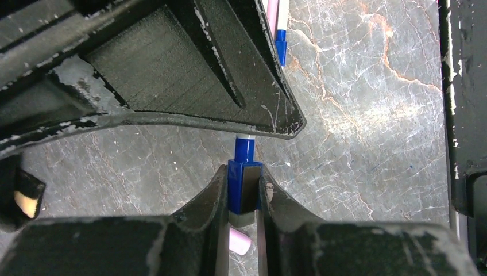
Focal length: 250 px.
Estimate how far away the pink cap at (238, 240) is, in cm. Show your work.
True span: about 2.3 cm
Edge pixels: (233, 250), (242, 233)
Span in the image = sqrt((242 - 233)^2 + (250 - 233)^2) = 19 px
Distance = focal length * true span / span in the image = 250 * 2.3 / 19 = 30.3 cm
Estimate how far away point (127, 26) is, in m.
0.069
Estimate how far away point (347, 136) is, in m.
0.261
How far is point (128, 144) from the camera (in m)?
0.295
